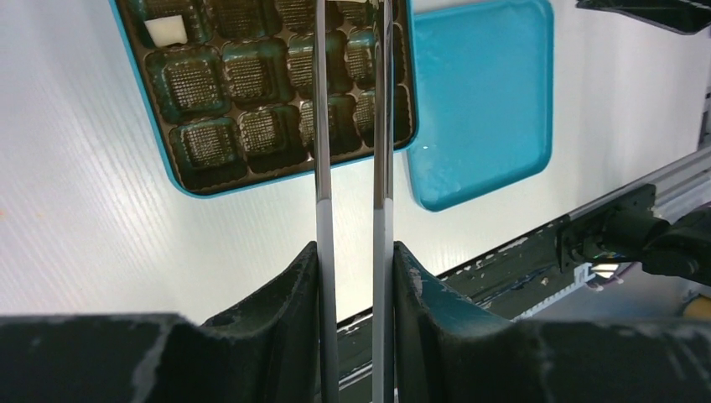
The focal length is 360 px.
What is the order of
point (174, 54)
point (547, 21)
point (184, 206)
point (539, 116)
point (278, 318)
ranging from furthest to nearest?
point (539, 116) > point (547, 21) > point (184, 206) > point (174, 54) > point (278, 318)

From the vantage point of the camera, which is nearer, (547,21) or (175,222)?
(175,222)

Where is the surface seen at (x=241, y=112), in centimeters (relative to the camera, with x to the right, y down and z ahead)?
(-8.0, -6.0, 24.0)

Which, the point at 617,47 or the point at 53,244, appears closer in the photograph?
the point at 53,244

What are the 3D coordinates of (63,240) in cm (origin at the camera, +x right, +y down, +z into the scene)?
(-21.0, 2.6, 25.3)

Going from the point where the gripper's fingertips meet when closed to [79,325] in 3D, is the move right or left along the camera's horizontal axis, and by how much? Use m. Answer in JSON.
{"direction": "left", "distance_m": 0.025}

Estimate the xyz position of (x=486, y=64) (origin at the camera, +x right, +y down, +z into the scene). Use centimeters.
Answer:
(12.4, -13.7, 35.6)

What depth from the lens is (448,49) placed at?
33.5 cm

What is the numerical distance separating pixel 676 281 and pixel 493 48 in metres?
0.62

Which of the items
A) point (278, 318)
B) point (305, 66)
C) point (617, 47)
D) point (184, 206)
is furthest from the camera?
point (617, 47)

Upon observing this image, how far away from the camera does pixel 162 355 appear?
1.28 inches

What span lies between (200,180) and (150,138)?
2.50 inches

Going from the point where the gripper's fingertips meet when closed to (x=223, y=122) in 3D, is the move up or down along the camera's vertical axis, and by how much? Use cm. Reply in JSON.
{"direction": "up", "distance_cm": 7.2}

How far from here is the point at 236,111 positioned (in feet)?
0.79

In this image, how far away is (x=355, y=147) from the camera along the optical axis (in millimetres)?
272

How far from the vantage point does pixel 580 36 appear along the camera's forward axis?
40.0 centimetres

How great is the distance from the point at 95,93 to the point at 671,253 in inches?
22.53

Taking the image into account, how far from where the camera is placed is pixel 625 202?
510 mm

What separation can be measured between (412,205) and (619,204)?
1.111 feet

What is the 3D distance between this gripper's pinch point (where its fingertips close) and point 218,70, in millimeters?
160

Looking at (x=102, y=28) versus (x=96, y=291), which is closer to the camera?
(x=102, y=28)

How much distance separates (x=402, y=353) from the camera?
0.291ft

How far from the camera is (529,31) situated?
367mm

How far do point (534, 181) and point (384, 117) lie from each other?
366 mm

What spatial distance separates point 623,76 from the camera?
448 millimetres

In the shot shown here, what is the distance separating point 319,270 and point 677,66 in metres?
0.61

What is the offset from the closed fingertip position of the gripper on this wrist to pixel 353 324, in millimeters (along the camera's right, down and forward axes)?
(-6, 109, 230)
